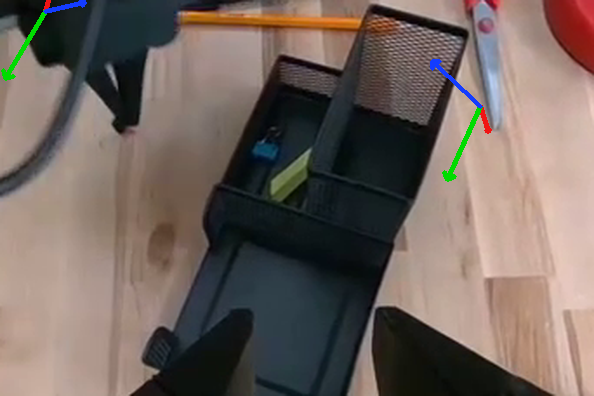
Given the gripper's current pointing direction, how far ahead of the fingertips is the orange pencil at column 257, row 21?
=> Approx. 34.2 centimeters.
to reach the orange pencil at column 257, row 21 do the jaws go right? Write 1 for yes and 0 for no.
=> 0
